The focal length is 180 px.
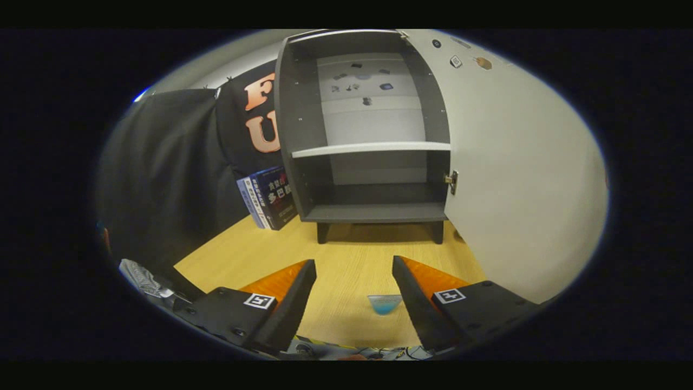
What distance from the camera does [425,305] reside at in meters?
0.069

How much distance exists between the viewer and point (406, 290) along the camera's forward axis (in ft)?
0.332

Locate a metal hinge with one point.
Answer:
(451, 182)

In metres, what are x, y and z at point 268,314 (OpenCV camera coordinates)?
(-0.035, 0.059, 0.064)

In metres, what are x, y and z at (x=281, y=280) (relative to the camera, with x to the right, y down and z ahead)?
(-0.040, 0.060, 0.107)

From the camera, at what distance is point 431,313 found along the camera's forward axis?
60mm

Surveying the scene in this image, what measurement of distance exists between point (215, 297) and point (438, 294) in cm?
12.5

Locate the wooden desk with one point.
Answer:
(346, 265)

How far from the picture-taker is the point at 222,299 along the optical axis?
0.063 m

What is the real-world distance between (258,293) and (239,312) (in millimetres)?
28

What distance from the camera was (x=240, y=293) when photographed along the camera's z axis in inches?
2.91

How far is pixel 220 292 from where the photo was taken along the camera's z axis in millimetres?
70

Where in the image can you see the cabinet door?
[514,179]

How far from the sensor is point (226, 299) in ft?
0.211

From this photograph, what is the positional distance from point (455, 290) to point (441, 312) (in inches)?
0.72

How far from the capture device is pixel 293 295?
87 mm
